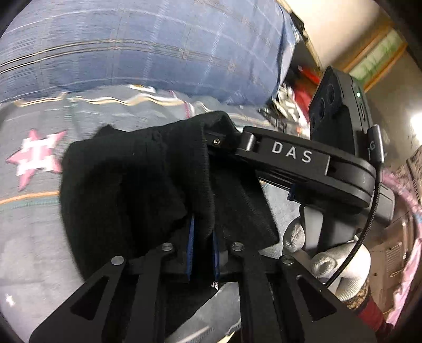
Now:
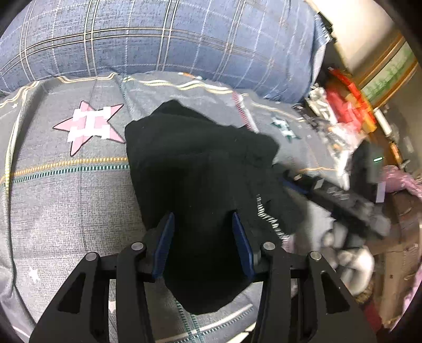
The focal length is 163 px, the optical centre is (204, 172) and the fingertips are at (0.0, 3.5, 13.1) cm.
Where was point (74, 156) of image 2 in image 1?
[23, 191]
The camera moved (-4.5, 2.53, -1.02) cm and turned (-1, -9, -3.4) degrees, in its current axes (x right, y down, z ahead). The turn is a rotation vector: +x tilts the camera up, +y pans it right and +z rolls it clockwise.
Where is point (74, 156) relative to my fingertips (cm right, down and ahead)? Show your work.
Match in image 1: (23, 191)
Lens distortion: too large to triangulate
Depth by eye ≈ 13.6 cm
Right of the camera ≈ -14.2 cm
Down from the camera ≈ -1.8 cm
From the fingertips = (right, down, depth) - fingertips = (-14.2, -1.8, 13.6) - (0.0, 3.5, 13.1) = (-14.2, -5.3, 0.5) cm
Is that point where the fingertips would close? no
